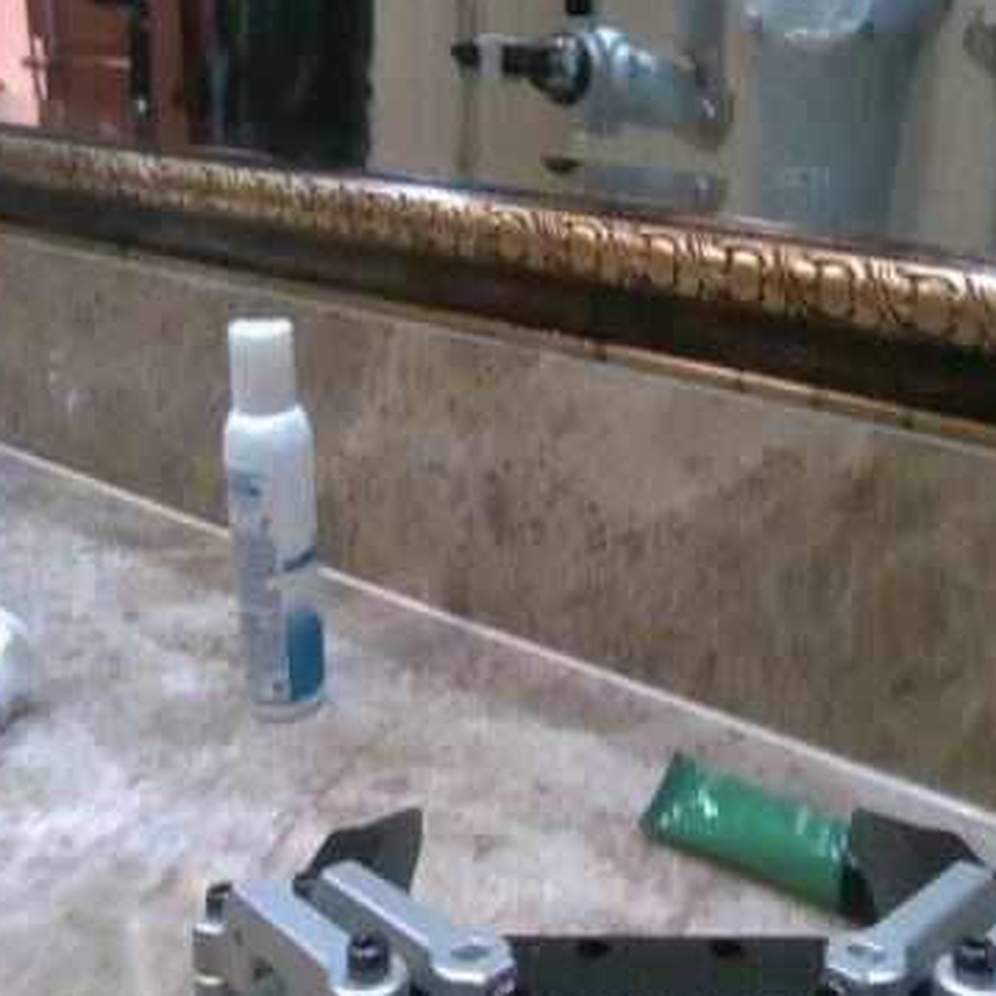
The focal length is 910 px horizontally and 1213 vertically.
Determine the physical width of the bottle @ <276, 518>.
3.7 cm.

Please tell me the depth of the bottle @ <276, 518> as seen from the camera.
40.5 cm.

